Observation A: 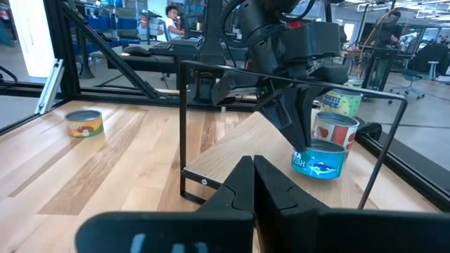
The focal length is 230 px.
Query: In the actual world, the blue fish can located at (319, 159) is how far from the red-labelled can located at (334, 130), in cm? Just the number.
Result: 7
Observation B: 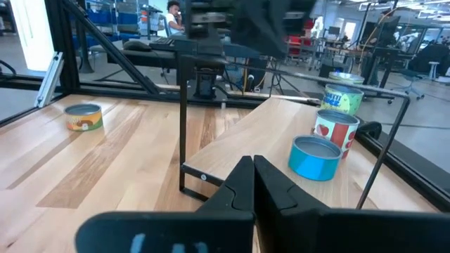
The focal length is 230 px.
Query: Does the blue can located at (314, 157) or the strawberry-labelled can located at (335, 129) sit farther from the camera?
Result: strawberry-labelled can
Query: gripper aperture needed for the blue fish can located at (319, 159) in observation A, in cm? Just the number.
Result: 6
